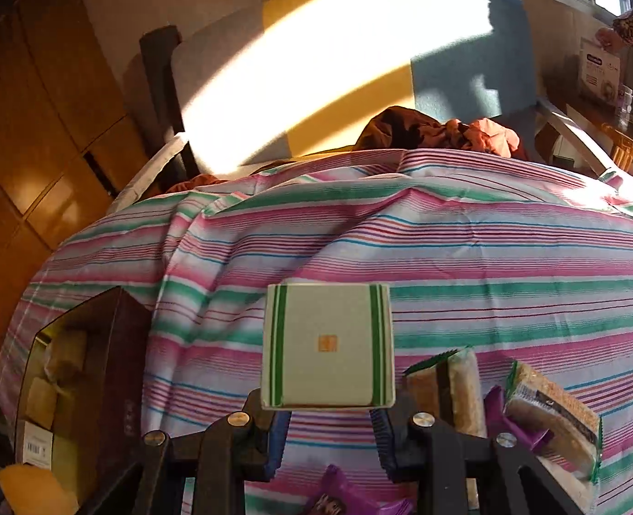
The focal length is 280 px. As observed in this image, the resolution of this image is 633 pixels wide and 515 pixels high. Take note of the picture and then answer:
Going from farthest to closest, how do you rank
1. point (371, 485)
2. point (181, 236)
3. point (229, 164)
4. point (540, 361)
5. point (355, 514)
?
point (229, 164) > point (181, 236) > point (540, 361) > point (371, 485) > point (355, 514)

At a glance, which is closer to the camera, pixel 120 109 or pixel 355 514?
pixel 355 514

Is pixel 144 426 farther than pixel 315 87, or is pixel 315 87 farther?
pixel 315 87

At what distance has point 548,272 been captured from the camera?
0.674ft

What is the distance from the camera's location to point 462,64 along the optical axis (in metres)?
0.540

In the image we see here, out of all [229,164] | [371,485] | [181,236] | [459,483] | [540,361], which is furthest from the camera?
[229,164]

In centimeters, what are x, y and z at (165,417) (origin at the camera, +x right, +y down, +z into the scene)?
(-14.0, 13.8, 19.7)

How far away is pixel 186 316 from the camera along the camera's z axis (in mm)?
264

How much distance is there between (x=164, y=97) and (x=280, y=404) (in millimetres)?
1181

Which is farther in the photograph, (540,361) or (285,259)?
(285,259)

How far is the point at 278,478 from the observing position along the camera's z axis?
0.151 m

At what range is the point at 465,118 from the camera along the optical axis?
2.083 ft

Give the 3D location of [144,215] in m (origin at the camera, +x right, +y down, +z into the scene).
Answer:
(-0.314, -0.086, 0.447)

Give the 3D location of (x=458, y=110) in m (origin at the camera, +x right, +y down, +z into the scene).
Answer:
(0.376, -0.415, 0.627)

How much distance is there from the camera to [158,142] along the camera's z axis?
1174 mm

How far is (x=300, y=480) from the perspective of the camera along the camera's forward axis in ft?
0.487

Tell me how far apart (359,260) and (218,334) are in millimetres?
148

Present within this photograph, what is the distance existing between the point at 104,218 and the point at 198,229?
332 millimetres

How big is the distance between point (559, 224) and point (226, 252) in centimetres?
40.4

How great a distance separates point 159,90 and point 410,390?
1208mm

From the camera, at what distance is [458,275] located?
231 millimetres

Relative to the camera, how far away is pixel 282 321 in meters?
0.082

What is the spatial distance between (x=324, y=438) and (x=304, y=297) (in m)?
0.140
